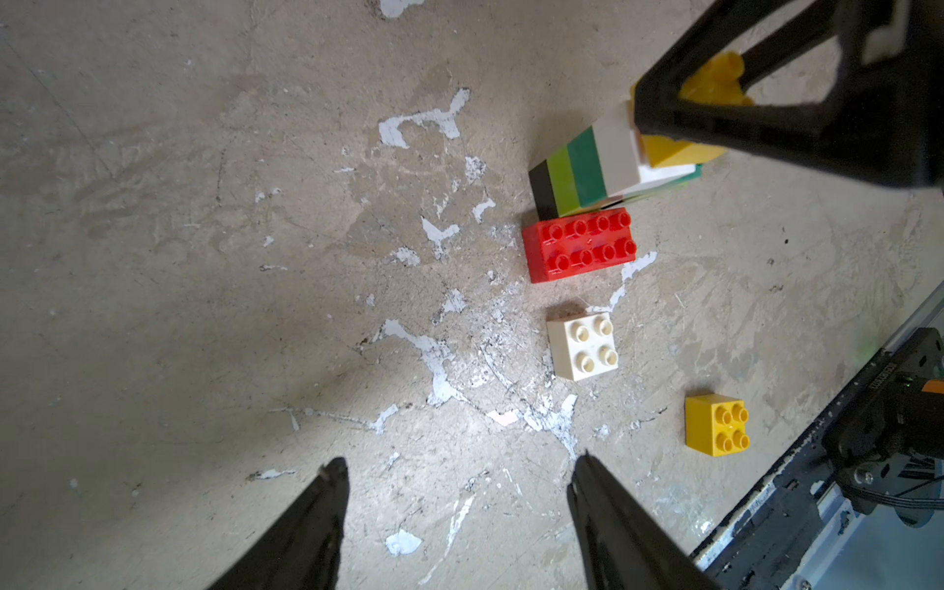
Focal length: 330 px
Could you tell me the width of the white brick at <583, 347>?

3.6 cm

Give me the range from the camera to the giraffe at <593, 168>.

15.7 cm

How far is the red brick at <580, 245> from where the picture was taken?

19.1 cm

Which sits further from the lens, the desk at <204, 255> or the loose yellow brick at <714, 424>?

The loose yellow brick

